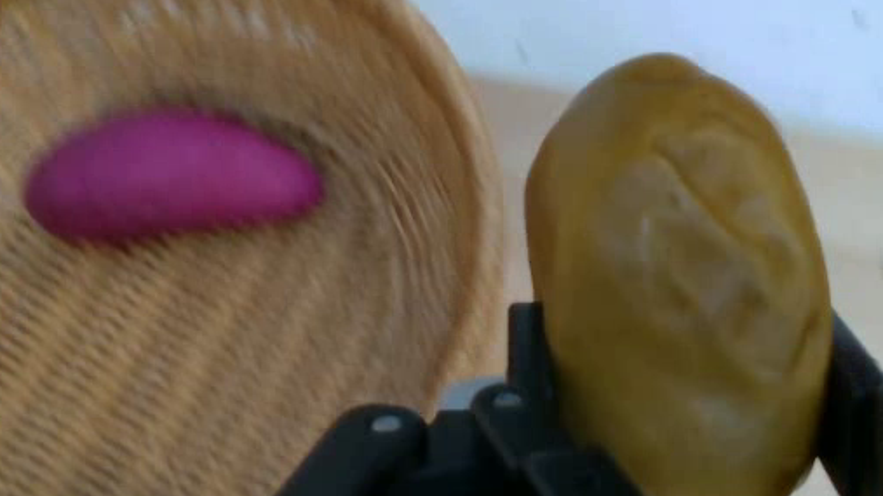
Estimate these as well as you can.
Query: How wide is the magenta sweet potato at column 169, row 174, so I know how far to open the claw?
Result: 49 millimeters
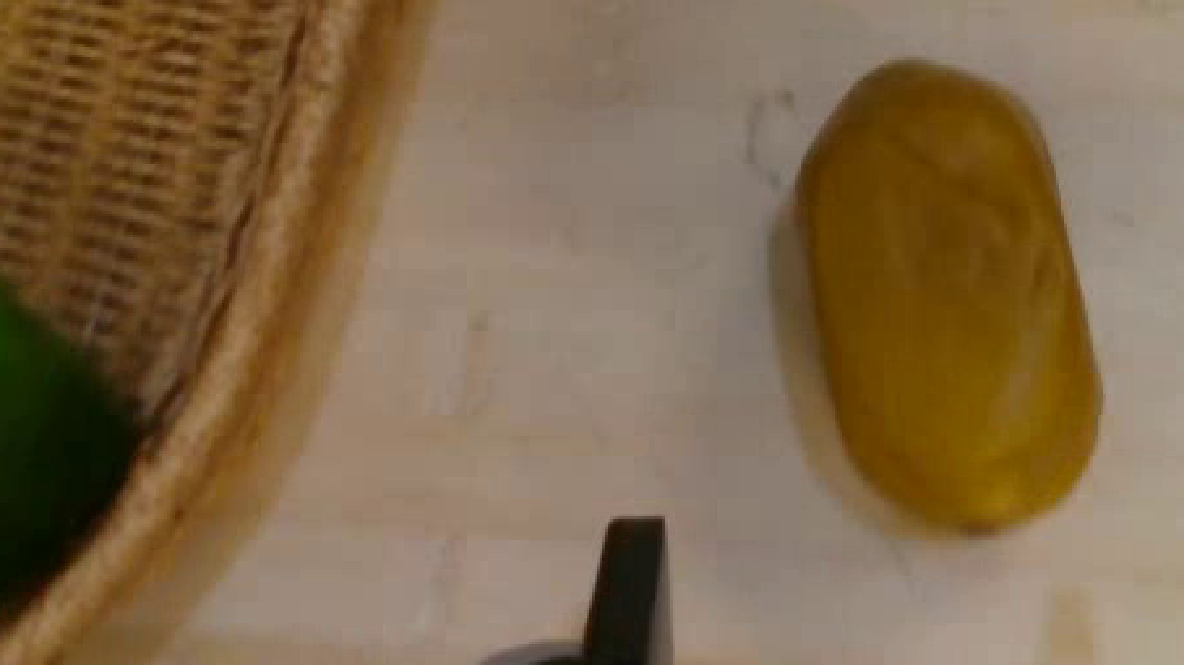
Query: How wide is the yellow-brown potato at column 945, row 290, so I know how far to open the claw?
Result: 49 millimeters
